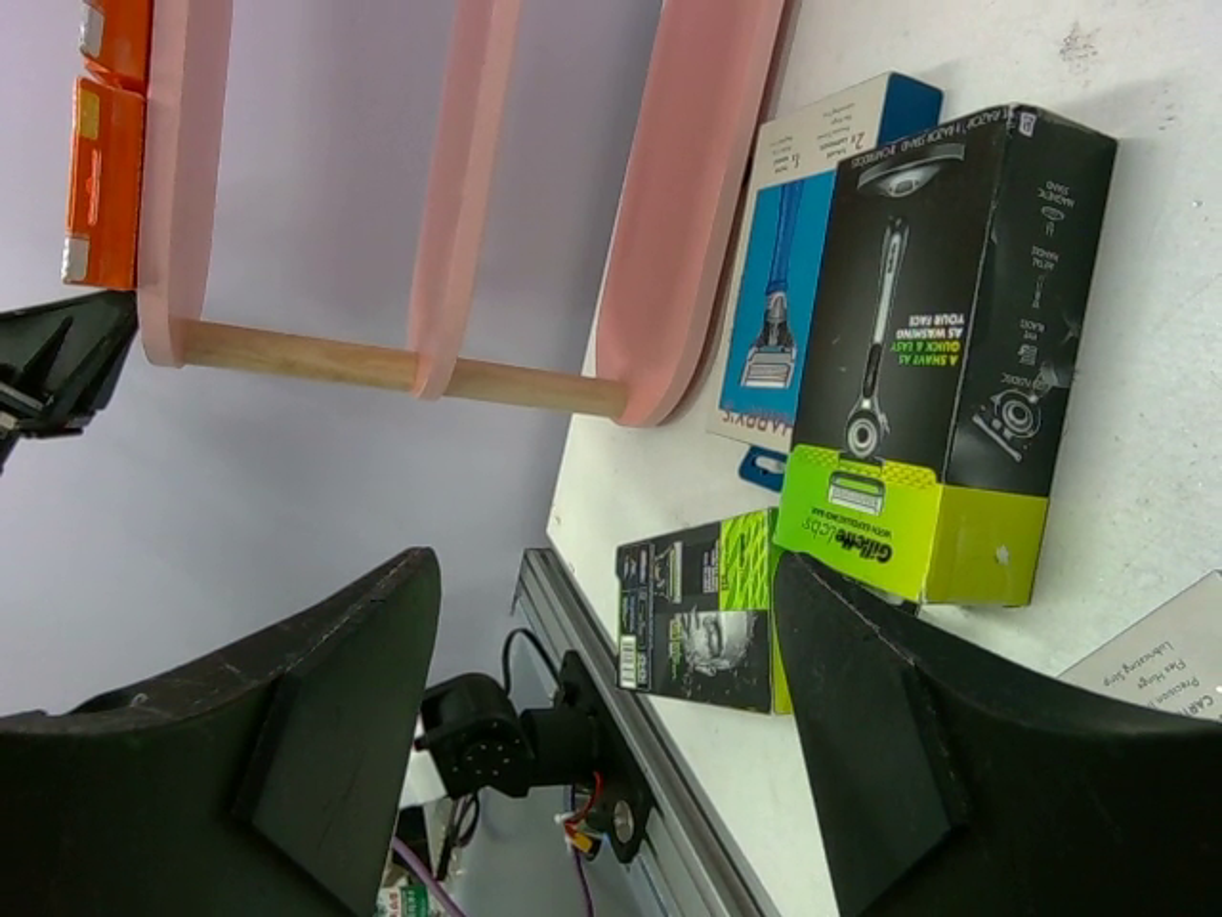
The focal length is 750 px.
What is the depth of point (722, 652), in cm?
38.7
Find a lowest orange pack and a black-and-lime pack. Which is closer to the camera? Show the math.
Lowest orange pack: pixel (107, 132), depth ~ 36.9 cm
Black-and-lime pack: pixel (957, 272), depth ~ 27.6 cm
Comparison: 27.6 < 36.9
Answer: black-and-lime pack
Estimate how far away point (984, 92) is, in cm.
34.0
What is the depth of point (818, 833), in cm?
38.7
